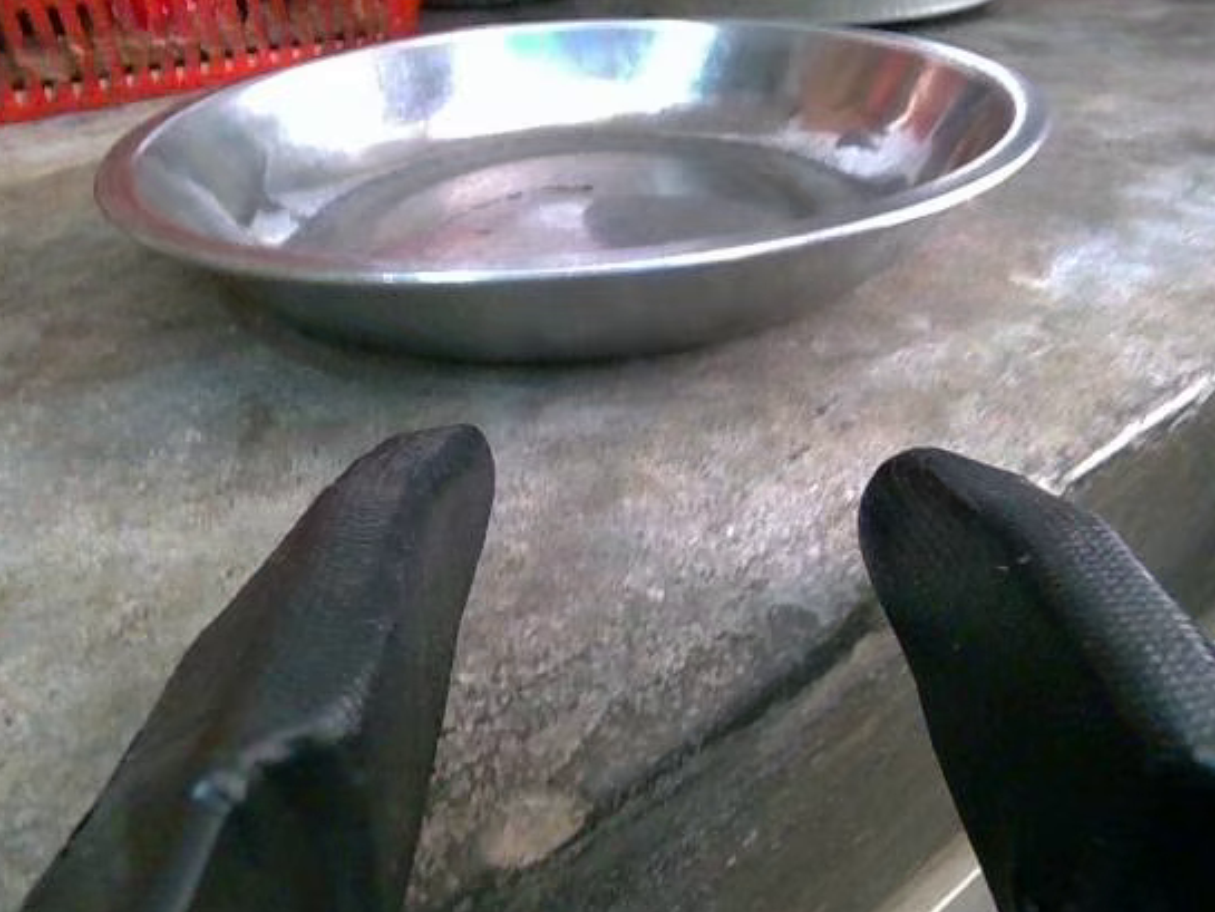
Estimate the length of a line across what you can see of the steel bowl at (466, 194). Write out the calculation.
Real size ~ 14.9 cm
Opposite edges: (106, 207), (1008, 175)
Size in pixels = sqrt((1008 - 106)**2 + (207 - 175)**2) = 903 px
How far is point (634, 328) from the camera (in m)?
0.142
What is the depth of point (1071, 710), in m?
0.065
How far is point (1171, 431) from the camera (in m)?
0.137
